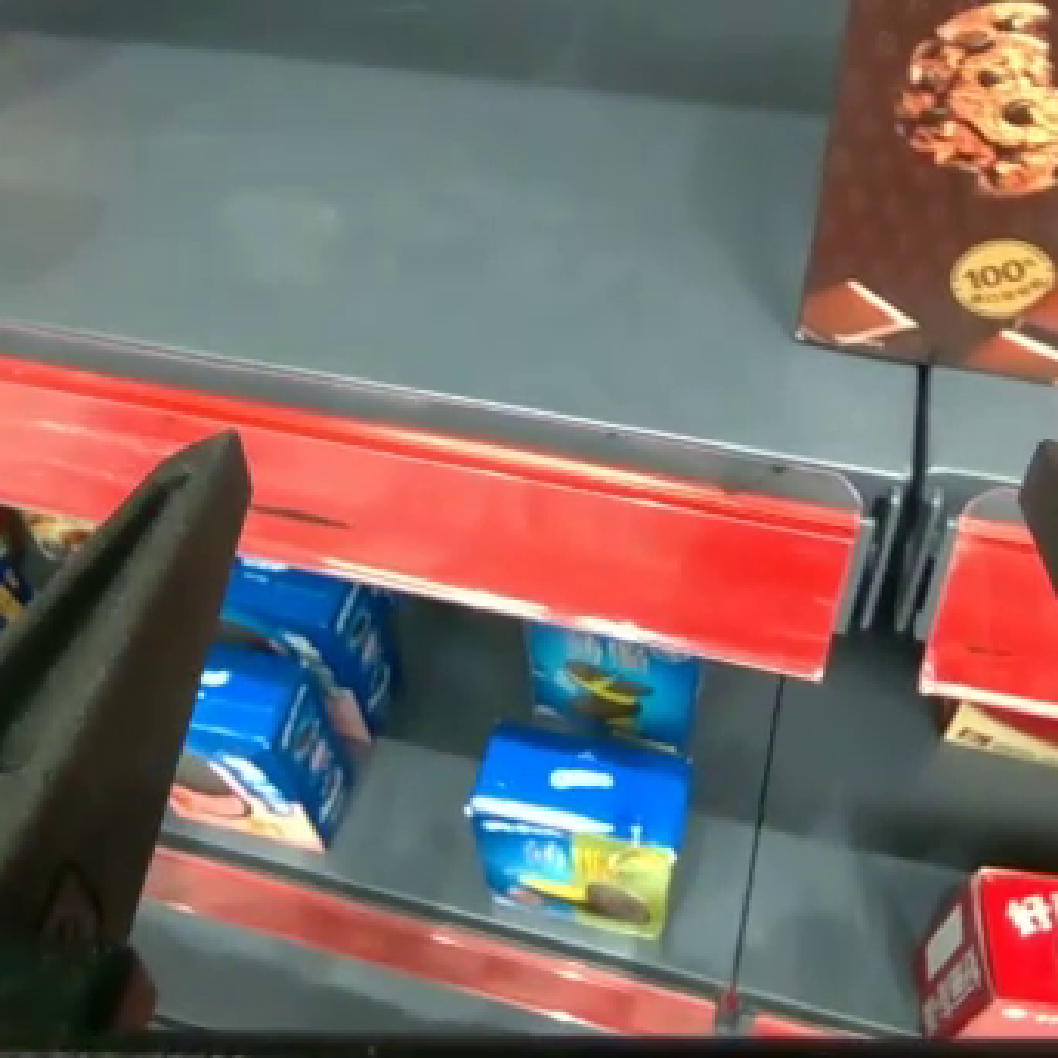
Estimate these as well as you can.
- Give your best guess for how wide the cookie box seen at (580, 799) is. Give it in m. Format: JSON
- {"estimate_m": 0.101}
